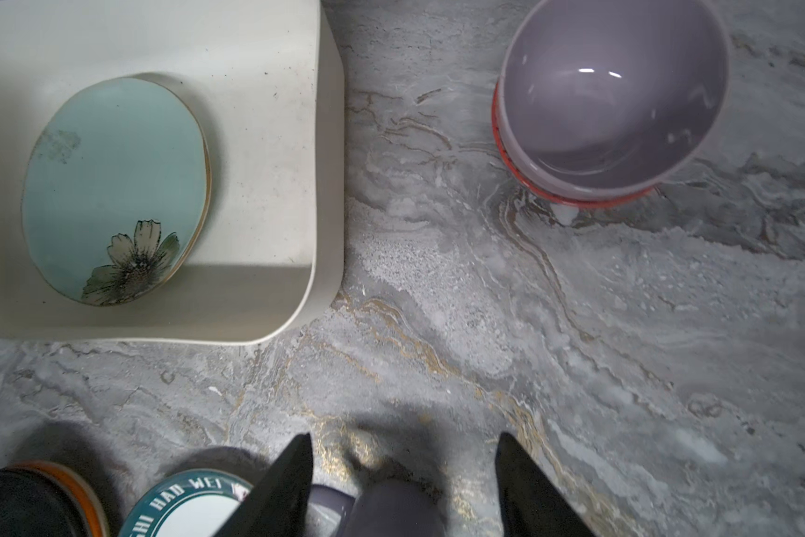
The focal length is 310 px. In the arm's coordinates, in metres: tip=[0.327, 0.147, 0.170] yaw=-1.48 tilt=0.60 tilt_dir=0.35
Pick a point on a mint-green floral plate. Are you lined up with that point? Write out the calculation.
Mint-green floral plate: pixel (115, 179)
Going straight down, the gripper lands at: (434, 361)
Error right in the image ≈ -0.310 m
Error up in the image ≈ 0.162 m
Image right, in the arm's axes = (cos(yaw), sin(yaw)) = (cos(-1.48), sin(-1.48)) = (0.091, -0.996)
Image up, in the arm's axes = (-sin(yaw), cos(yaw)) = (0.996, 0.091)
Move = error right × image right + error up × image up = -0.310 × (0.091, -0.996) + 0.162 × (0.996, 0.091) = (0.133, 0.324) m
Target = tip + move = (0.327, 0.147) + (0.133, 0.324) = (0.460, 0.471) m
Length of the move = √(0.133² + 0.324²) = 0.350 m
Lined up (within 0.02 m)? 0.350 ≥ 0.02, so no
